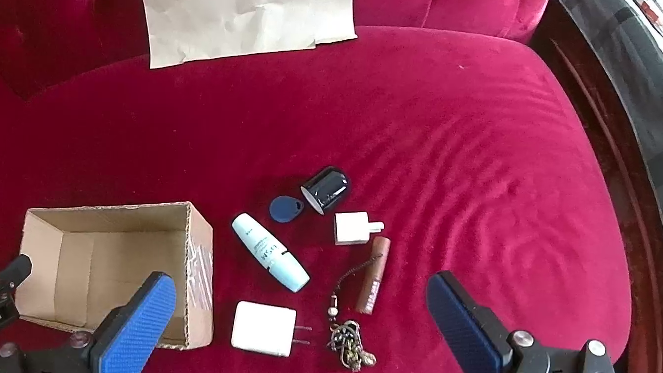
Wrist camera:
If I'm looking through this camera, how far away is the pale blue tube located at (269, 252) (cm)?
Maybe 26.9 centimeters.
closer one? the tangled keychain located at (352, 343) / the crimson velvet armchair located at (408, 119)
Closer: the tangled keychain
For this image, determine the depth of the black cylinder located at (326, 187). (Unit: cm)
It's 27.8 centimeters away.
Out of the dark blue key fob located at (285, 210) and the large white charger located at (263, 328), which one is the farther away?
I'd go with the dark blue key fob.
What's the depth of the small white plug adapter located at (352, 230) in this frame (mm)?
Roughly 270 millimeters from the viewpoint.
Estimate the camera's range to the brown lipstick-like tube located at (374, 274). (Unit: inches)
Its depth is about 10.4 inches.
